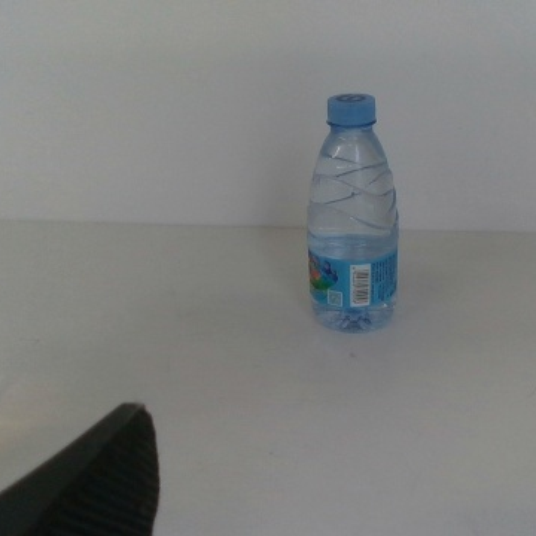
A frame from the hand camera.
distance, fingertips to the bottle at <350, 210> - 13.5in
